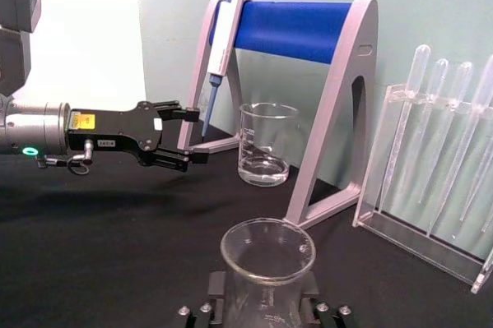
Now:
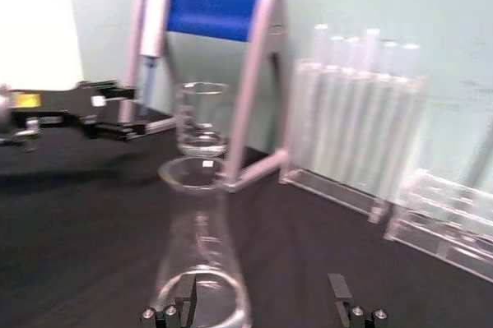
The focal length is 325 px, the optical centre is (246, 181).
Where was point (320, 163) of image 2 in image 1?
[401, 205]
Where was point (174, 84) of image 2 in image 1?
[238, 103]
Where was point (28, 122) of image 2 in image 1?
[84, 145]
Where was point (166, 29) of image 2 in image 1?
[237, 45]
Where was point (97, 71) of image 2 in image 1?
[160, 87]
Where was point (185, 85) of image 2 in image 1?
[250, 106]
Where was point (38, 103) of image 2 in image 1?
[95, 125]
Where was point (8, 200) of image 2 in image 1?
[60, 221]
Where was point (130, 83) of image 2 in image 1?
[194, 103]
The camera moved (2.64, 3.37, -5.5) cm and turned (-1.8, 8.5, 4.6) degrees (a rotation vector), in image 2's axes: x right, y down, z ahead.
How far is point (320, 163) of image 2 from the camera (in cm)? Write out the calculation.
Same point in image 1: (401, 205)
Lens distortion: small
Without the rotation = (401, 205) rotated by (1.8, -8.5, -4.6) degrees = (346, 184)
Parallax in x = 346 - 320 = 26 px
Pixels from centre = 346 - 246 = 100 px
Depth = (focal length * move right - pixels from centre * move ahead) / parallax = (325 * 2.64 - 100 * (-5.5)) / 26 = (858 - (-550)) / 26 = 1408 / 26 = 54.2 cm
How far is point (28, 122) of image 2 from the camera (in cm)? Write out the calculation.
Same point in image 1: (84, 145)
Lens distortion: small
Without the rotation = (84, 145) rotated by (1.8, -8.5, -4.6) degrees = (15, 147)
Parallax in y = 147 - 122 = 25 px
Pixels from centre = 147 - 181 = -34 px
Depth = (focal length * move down - pixels from centre * move ahead) / parallax = (325 * 3.37 - (-34) * (-5.5)) / 25 = (1095.25 - 187) / 25 = 908.25 / 25 = 36.3 cm
